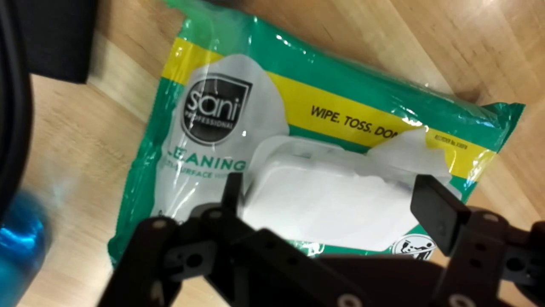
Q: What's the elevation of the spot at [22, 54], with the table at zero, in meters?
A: 0.018
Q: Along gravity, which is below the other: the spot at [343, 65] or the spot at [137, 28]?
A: spot at [137, 28]
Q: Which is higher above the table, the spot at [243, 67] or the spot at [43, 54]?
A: spot at [243, 67]
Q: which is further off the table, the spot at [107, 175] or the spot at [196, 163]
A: spot at [196, 163]
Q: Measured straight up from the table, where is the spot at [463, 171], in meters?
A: 0.049
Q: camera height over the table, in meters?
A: 0.199
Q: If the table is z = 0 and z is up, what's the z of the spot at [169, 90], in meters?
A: 0.038
